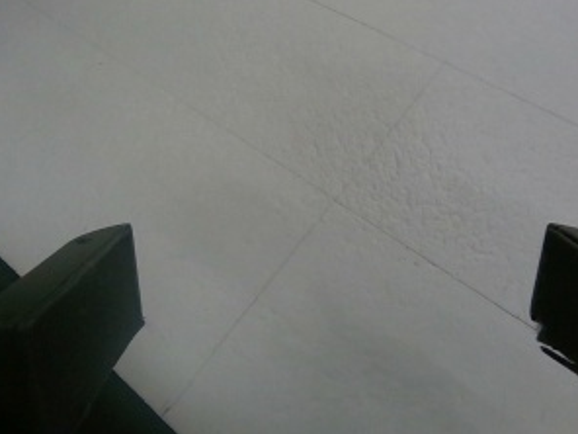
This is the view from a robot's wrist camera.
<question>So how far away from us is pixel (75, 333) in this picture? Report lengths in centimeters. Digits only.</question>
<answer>7.0</answer>
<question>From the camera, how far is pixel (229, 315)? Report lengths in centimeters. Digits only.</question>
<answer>17.2</answer>
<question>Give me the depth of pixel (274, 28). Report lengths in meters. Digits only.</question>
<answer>0.229</answer>
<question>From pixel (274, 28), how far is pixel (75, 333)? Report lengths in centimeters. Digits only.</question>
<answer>20.2</answer>
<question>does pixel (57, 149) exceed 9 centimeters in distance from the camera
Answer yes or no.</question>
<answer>yes</answer>
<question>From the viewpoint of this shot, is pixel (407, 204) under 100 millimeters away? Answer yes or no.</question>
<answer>no</answer>
